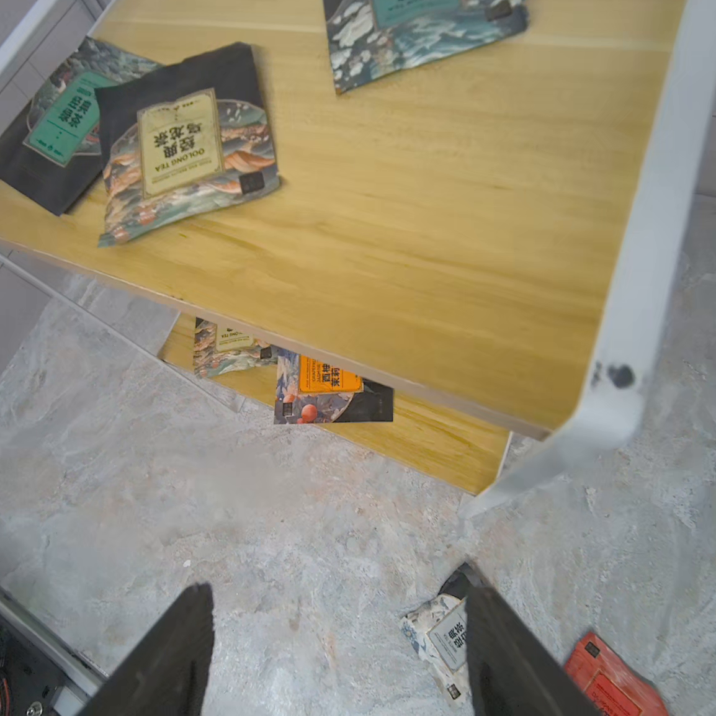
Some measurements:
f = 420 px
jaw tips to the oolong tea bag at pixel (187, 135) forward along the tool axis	14.2 cm
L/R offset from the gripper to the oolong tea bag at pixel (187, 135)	6.7 cm left
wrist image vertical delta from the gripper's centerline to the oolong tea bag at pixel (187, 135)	9.0 cm up
